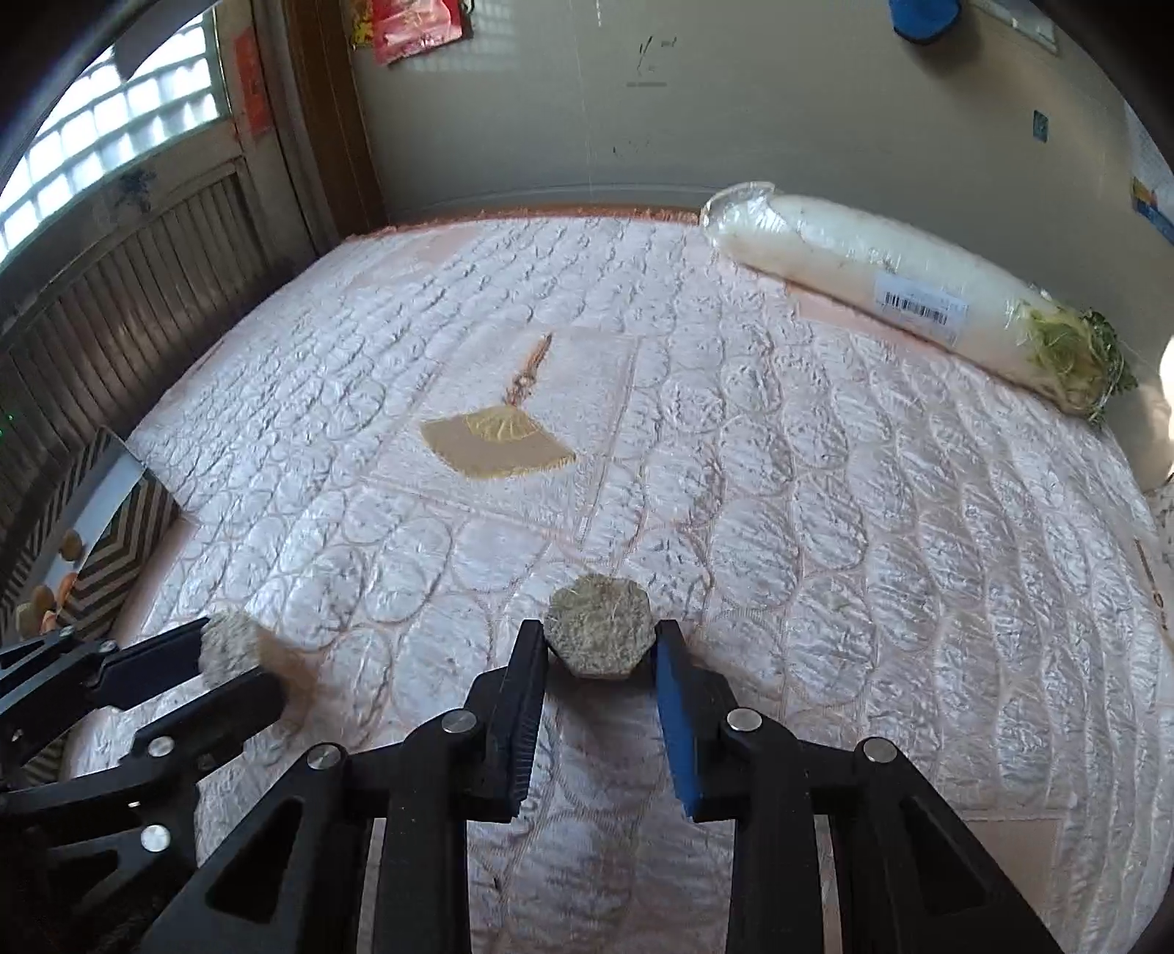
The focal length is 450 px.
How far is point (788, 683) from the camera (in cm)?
11.6
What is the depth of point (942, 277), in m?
0.172
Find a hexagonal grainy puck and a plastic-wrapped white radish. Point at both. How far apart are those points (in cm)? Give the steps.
Hexagonal grainy puck: pixel (596, 624), depth ≈ 11.4 cm
Plastic-wrapped white radish: pixel (890, 269), depth ≈ 19.0 cm
Gap across the image ≈ 24.5 cm
Depth gap = 19.0 - 11.4 = 7.6 cm
Total distance = √(gap across the image² + depth gap²) = √(24.5² + 7.6²) = 25.7 cm
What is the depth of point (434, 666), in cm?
12.8
